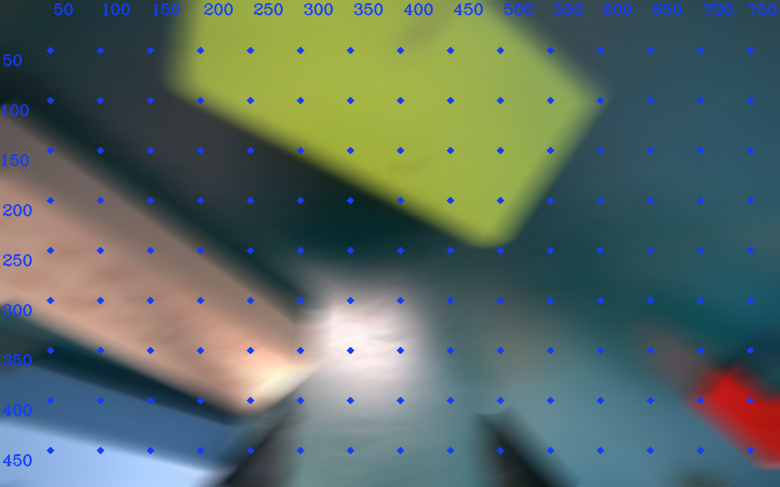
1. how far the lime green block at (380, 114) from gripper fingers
About 3.4 in.
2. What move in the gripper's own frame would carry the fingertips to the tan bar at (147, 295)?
Left by 2.0 in; up by 2.1 in; back by 0.6 in.
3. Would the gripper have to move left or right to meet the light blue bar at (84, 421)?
Left.
